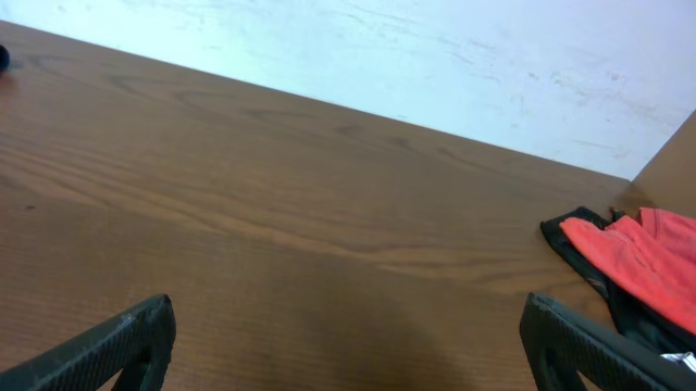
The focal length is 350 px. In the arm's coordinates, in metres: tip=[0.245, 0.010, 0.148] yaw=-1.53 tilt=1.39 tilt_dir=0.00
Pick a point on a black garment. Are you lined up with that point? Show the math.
Black garment: at (644, 326)
Where the gripper would land, going straight down: below the image
Offset right in the image ≈ 0.327 m
Offset up in the image ≈ 0.149 m
Image right, in the arm's axes = (cos(yaw), sin(yaw)) = (cos(-1.53), sin(-1.53)) = (0.041, -0.999)
Image up, in the arm's axes = (-sin(yaw), cos(yaw)) = (0.999, 0.041)
Move = offset right × image right + offset up × image up = 0.327 × (0.041, -0.999) + 0.149 × (0.999, 0.041) = (0.162, -0.321) m
Goal = tip + move = (0.245, 0.010) + (0.162, -0.321) = (0.407, -0.311) m
Distance to move = √(0.162² + (-0.321)²) = 0.360 m
Lined up (within 0.02 m)? 0.360 ≥ 0.02, so no
